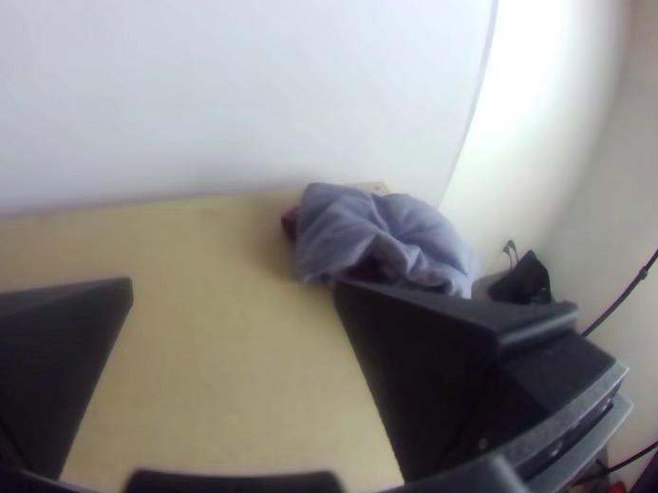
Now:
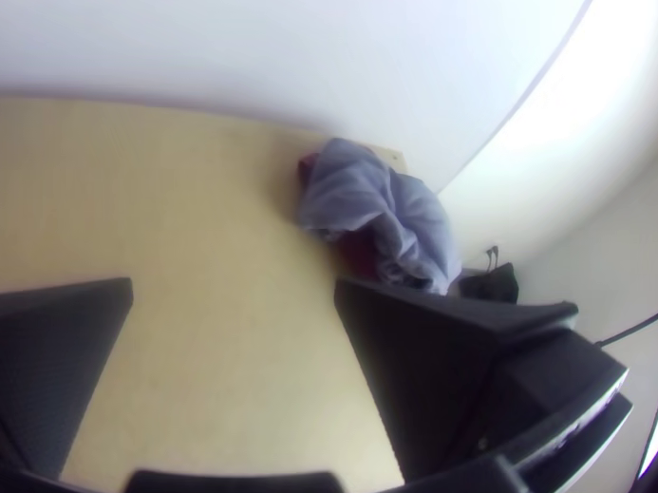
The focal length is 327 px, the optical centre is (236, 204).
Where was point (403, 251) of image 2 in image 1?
[410, 265]
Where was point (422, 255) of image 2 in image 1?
[431, 262]
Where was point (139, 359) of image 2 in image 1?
[160, 452]
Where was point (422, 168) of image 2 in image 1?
[411, 192]
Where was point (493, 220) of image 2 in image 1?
[498, 216]
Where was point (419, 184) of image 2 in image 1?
[406, 198]
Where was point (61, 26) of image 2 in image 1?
[27, 143]
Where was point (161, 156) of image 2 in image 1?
[145, 248]
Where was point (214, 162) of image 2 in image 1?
[197, 243]
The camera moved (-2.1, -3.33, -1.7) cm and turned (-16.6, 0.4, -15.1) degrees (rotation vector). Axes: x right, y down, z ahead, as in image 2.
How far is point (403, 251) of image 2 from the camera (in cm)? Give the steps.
Same point in image 1: (410, 265)
Lens distortion: too large to triangulate
Depth ~ 33.0 cm
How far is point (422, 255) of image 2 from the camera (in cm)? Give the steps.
Same point in image 1: (431, 262)
Lens distortion: too large to triangulate
Depth ~ 33.1 cm
